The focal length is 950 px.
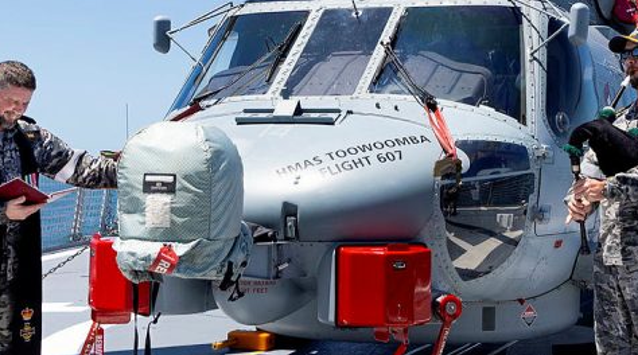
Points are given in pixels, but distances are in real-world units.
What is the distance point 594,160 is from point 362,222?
42.8 inches

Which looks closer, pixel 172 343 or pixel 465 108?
pixel 465 108

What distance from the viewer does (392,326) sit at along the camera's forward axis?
14.1 ft

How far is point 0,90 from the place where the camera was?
179 inches

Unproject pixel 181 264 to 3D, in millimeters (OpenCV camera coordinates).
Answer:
(-560, 354, 3917)

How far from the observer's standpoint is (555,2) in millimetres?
7065

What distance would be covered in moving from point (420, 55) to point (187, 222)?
7.39 ft

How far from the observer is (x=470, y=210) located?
491cm

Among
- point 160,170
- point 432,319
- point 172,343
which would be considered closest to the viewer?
point 160,170

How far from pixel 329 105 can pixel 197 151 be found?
143 centimetres

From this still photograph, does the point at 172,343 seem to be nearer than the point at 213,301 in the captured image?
No

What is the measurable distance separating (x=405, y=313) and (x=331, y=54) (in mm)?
2008

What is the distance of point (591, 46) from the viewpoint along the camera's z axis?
6.60 m

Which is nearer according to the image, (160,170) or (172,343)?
(160,170)

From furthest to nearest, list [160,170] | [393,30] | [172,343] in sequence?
[172,343] > [393,30] > [160,170]

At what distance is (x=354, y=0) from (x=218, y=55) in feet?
3.14

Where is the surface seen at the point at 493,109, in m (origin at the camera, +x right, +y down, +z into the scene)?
(0.99, -0.39, 5.40)

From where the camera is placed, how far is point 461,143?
4924mm

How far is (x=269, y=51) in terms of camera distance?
599 cm

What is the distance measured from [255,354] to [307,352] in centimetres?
40

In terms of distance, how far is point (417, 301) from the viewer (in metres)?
4.40

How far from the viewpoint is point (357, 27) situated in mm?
5873

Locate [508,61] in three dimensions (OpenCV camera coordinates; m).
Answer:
(1.12, -0.69, 5.65)
